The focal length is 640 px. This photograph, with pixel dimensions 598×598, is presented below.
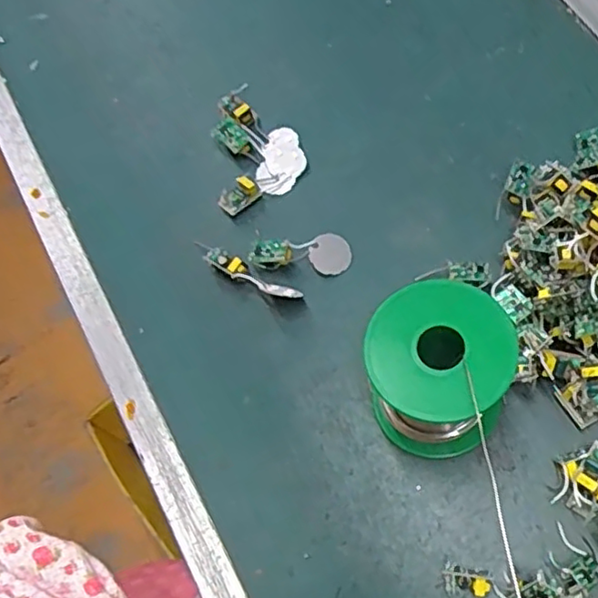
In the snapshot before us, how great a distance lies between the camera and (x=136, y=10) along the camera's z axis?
512 mm

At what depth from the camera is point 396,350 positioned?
0.943 feet

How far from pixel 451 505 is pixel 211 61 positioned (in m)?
0.33

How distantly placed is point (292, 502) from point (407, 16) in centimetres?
34.8

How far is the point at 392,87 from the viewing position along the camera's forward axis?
45.2 cm

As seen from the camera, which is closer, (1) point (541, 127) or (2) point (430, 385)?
(2) point (430, 385)

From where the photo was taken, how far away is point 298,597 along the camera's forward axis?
1.024 ft

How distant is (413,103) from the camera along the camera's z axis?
441 mm

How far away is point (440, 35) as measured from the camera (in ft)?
1.51

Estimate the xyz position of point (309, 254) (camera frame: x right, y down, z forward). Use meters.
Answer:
(0.008, -0.025, 0.390)

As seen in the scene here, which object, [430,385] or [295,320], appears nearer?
[430,385]

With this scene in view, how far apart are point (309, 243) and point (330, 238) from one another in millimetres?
13

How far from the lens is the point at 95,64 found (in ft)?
1.69

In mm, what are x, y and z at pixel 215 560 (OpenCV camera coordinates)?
(-41, 134, 328)

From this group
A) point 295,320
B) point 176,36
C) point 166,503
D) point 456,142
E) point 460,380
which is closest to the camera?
point 460,380

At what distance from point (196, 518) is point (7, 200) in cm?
112.8

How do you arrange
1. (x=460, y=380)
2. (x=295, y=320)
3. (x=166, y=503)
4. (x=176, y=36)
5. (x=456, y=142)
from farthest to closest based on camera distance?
1. (x=176, y=36)
2. (x=456, y=142)
3. (x=295, y=320)
4. (x=166, y=503)
5. (x=460, y=380)

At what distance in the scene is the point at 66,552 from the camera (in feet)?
0.96

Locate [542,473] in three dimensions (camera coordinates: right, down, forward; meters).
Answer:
(0.128, 0.092, 0.314)

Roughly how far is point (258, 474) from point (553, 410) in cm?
16.3

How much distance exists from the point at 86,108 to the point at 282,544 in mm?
334

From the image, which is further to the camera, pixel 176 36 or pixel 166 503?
pixel 176 36

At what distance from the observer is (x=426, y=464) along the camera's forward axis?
1.081 ft
